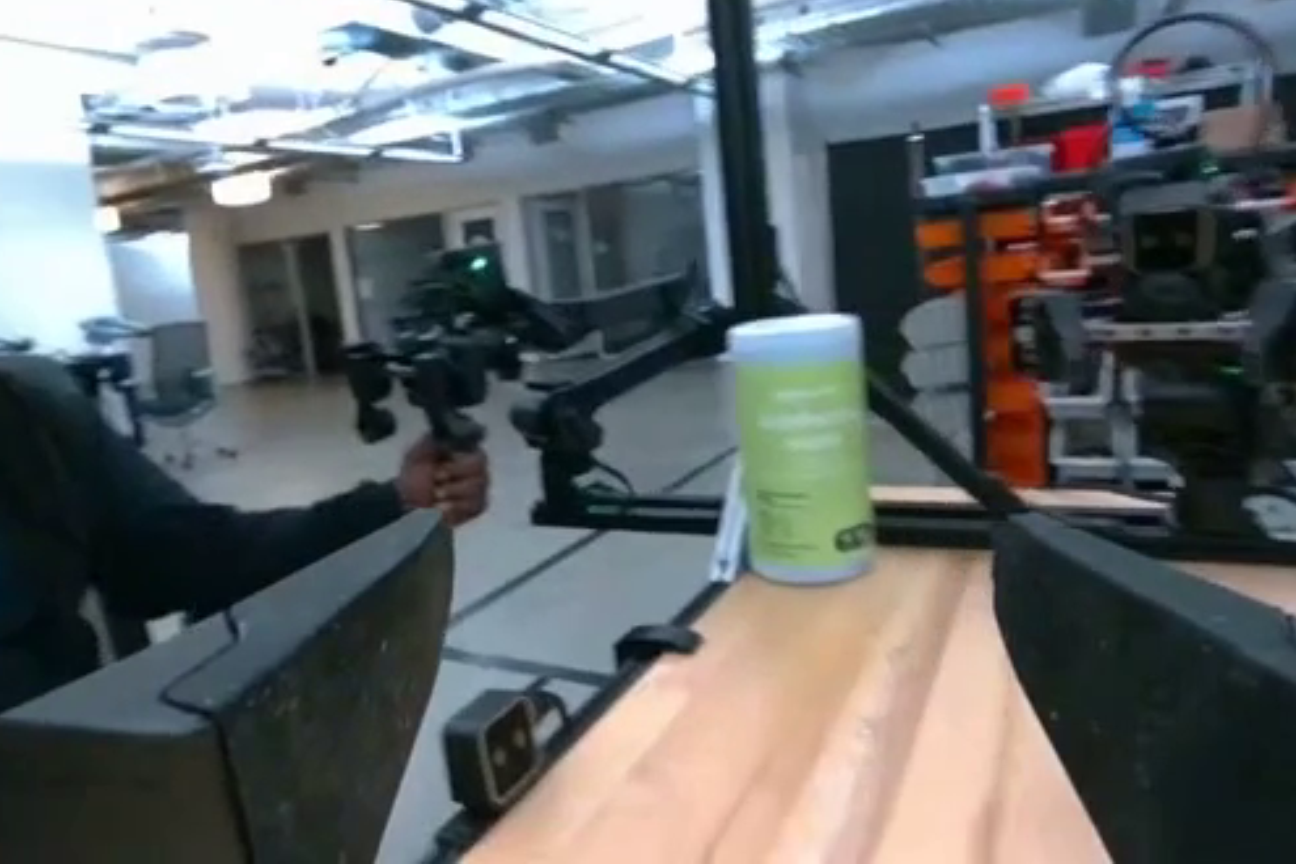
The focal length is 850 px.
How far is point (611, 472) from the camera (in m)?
0.933
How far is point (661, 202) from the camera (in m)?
5.332
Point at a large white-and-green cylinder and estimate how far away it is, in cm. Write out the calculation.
Pixel: (802, 477)
Endpoints: (792, 318), (811, 582)
Span in pixels = sqrt((811 - 792)^2 + (582 - 318)^2) = 265 px
Physical span ≈ 21.0 cm
Depth = focal length * physical span / span in pixels = 850 * 21.0 / 265 = 67.4 cm
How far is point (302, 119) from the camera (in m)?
5.423
